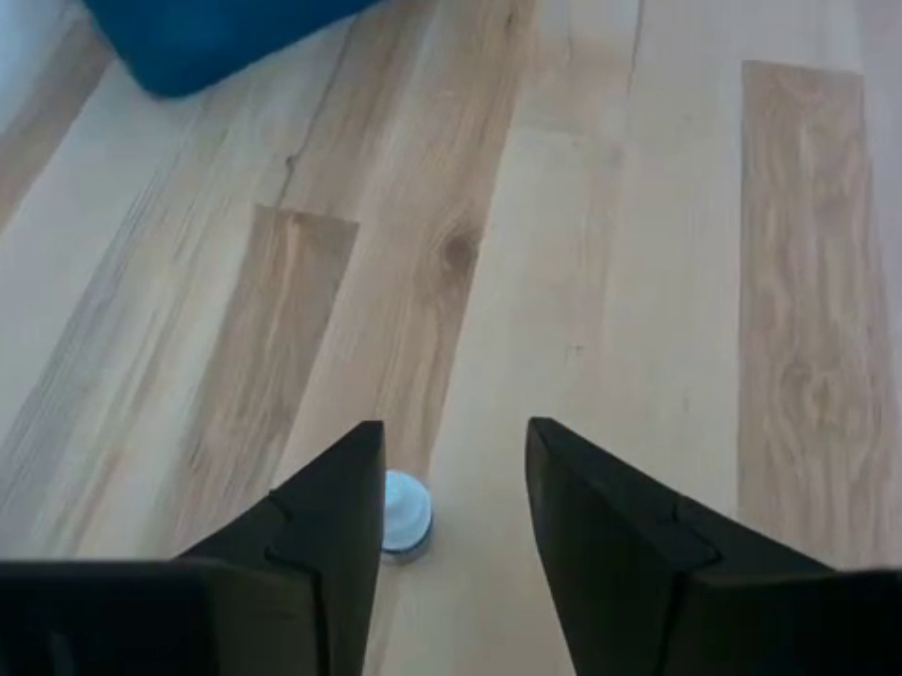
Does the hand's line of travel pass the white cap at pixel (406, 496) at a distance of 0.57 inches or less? Nope.
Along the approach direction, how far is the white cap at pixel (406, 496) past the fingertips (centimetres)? Close to 2.9 centimetres.
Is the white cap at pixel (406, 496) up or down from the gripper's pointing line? You'd move down.
